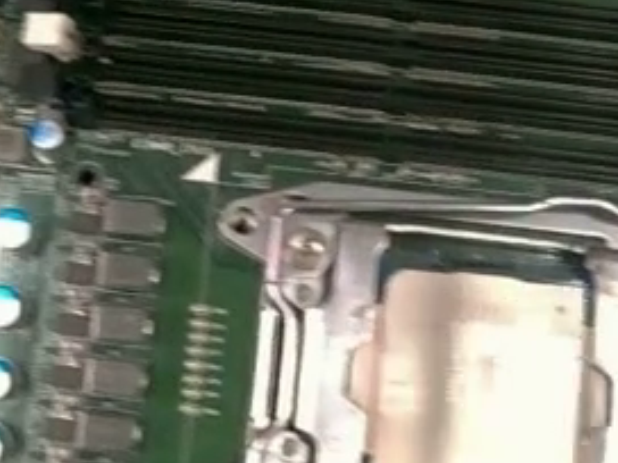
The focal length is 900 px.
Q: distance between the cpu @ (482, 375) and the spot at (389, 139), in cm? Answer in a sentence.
The distance of the cpu @ (482, 375) from the spot at (389, 139) is about 5.1 centimetres.
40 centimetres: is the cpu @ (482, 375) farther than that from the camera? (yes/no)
No.
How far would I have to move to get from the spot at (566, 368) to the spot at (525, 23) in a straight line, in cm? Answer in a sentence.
The Euclidean distance from the spot at (566, 368) to the spot at (525, 23) measures 7.2 centimetres.
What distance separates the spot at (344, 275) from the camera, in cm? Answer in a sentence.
The camera depth at the spot at (344, 275) is 17.9 centimetres.
